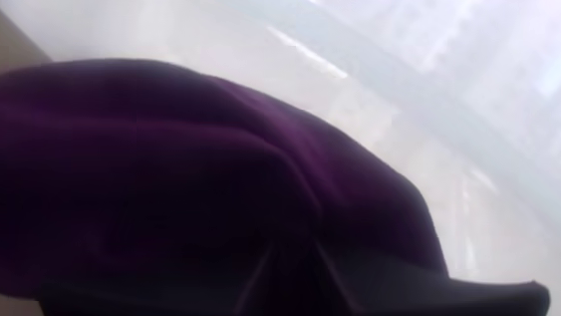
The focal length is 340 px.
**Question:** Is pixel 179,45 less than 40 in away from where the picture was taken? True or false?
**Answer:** true

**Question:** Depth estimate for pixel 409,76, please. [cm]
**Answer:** I'd estimate 47.3 cm.

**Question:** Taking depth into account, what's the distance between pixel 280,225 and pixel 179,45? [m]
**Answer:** roughly 0.621 m

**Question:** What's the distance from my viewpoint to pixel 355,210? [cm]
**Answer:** About 8.8 cm.

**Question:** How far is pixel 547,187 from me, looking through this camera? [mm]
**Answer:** It's about 432 mm away.

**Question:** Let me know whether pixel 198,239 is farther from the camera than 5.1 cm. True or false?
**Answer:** true

